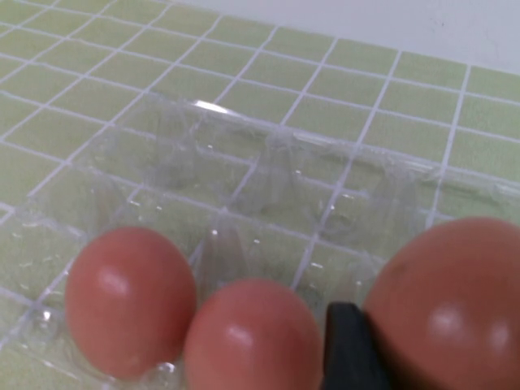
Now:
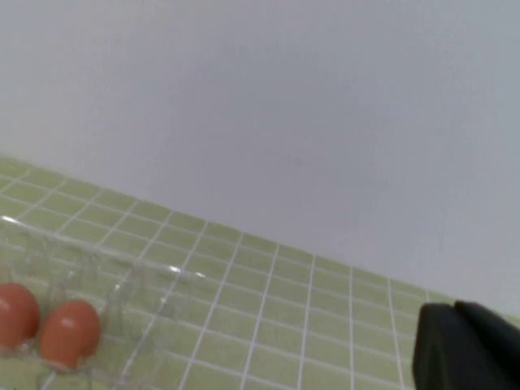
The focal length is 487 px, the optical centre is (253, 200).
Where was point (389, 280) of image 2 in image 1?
out of view
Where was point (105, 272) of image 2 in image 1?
[390, 217]
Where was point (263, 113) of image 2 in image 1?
out of view
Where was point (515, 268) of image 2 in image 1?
out of view
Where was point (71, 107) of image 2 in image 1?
out of view
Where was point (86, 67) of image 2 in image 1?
out of view
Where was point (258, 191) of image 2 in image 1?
out of view
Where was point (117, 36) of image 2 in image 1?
out of view
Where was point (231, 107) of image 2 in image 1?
out of view
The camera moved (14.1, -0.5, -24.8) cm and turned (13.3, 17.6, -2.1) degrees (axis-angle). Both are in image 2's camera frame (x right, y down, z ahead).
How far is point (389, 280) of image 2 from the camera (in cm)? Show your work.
In image 1: out of view, so can't triangulate
Depth by eye ≈ 61.2 cm
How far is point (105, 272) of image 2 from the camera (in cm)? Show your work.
In image 1: (390, 217)
Lens distortion: small
With the camera's turn undone = (390, 217) rotated by (-13.3, -17.6, 2.1) degrees = (236, 334)
Parallax in x = 236 - 105 = 131 px
Pixels from centre = 236 - 253 = -17 px
Depth = (focal length × move right - pixels from centre × move ahead) / parallax = (487 × 14.1 - (-17) × (-24.8)) / 131 = (6866.7 - 421.6) / 131 = 6445.1 / 131 = 49.2 cm
